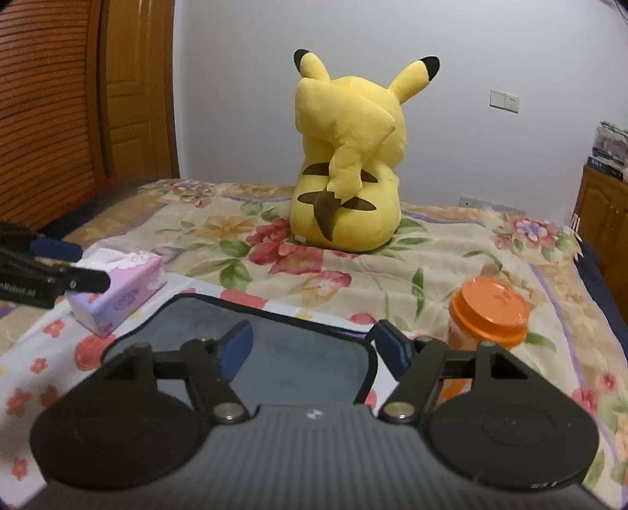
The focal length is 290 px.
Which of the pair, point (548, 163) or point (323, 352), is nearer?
point (323, 352)

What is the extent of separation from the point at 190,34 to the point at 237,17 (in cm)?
35.7

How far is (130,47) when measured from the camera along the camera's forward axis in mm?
1069

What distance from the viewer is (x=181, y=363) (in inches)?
3.07

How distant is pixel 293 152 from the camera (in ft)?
5.180

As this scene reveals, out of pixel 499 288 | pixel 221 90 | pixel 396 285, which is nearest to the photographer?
pixel 499 288

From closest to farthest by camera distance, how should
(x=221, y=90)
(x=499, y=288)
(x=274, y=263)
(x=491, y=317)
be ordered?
(x=491, y=317)
(x=499, y=288)
(x=274, y=263)
(x=221, y=90)

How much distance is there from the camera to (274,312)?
0.402m

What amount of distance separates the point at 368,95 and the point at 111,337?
1.936ft

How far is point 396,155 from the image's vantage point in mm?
581

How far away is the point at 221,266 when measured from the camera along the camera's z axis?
0.537m

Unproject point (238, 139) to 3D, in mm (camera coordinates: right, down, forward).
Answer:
(-472, -713, 1627)

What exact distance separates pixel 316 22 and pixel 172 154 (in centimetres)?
123.0

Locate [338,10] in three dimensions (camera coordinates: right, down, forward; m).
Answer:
(0.120, -1.278, 1.102)

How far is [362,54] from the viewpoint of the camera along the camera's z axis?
3.957ft

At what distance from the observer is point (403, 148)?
0.585 meters

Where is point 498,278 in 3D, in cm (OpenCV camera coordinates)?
(37.2, 4.4, 50.9)

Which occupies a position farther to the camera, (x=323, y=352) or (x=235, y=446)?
(x=323, y=352)

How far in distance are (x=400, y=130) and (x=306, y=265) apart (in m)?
0.335

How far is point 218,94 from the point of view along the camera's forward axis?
1.506 meters

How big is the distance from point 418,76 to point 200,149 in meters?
1.586

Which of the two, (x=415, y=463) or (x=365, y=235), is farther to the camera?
(x=365, y=235)

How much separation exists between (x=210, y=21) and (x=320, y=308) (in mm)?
1850
